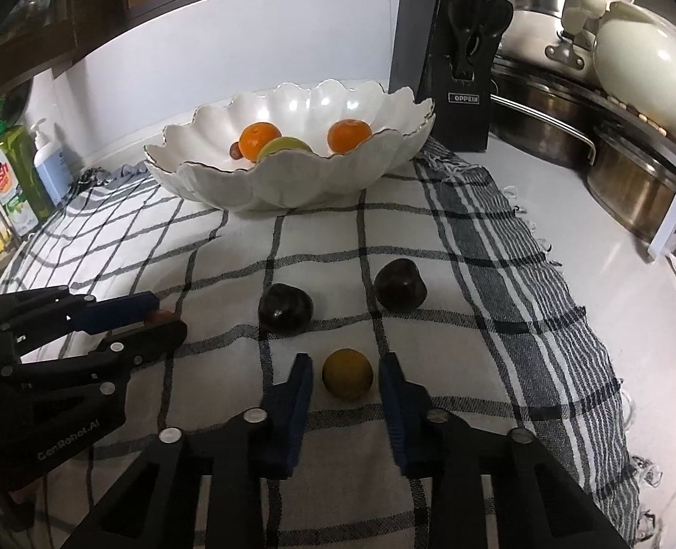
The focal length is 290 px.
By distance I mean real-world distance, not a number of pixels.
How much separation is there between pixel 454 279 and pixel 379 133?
0.099 meters

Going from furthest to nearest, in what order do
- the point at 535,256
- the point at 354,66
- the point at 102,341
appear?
1. the point at 354,66
2. the point at 535,256
3. the point at 102,341

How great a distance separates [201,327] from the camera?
155 millimetres

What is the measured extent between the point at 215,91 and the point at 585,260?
514 mm

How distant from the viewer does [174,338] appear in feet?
0.457

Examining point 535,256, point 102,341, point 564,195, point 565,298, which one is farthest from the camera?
point 564,195

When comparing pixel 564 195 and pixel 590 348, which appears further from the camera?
pixel 564 195

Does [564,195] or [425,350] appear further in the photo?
[564,195]

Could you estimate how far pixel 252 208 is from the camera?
20.6 cm

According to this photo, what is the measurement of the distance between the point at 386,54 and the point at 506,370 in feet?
1.521

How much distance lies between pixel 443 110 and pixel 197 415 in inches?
13.63

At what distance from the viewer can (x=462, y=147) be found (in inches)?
11.76

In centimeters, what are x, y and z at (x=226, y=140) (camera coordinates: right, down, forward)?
(-14.1, -16.9, 31.6)

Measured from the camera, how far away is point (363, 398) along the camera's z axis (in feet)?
0.394

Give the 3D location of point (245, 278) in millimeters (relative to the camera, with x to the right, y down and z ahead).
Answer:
(-59, 2, 179)

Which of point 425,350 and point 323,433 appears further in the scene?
point 425,350

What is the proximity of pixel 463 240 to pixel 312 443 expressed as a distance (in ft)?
0.531

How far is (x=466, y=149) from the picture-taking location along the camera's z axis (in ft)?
0.984

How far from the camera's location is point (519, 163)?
291 mm

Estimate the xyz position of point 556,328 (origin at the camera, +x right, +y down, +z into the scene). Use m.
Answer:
(0.128, 0.031, 0.132)

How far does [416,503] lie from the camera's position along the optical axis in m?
0.085

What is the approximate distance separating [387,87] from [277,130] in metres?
0.245

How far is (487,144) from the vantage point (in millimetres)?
327
